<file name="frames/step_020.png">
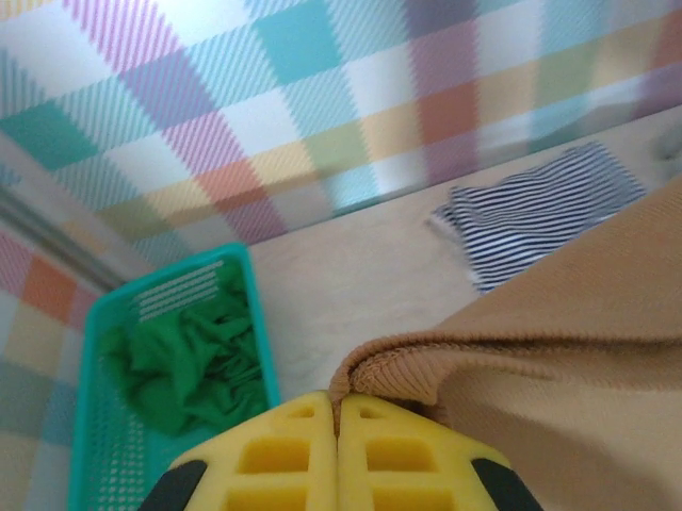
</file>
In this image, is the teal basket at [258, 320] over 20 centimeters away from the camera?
yes
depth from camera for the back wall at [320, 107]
around 58.1 centimeters
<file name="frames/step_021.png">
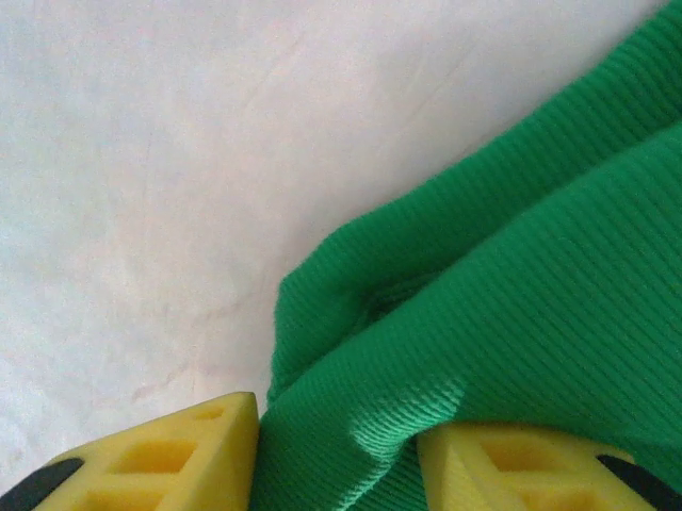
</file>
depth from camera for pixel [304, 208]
around 9.1 centimeters
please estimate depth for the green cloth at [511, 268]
around 6.6 centimeters
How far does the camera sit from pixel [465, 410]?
around 7.1 centimeters
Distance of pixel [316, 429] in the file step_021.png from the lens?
around 7.8 centimeters
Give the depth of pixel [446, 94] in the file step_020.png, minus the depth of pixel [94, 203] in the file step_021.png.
49.7 centimeters
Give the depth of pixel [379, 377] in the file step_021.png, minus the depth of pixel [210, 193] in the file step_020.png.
-59.3 centimeters
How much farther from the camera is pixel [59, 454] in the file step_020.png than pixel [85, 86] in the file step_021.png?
48.2 centimeters
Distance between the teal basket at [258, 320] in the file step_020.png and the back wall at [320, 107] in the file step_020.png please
around 30.4 centimeters
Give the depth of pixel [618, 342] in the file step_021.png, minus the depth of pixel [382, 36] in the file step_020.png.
-45.6 centimeters
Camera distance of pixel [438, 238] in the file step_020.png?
around 65.5 centimeters
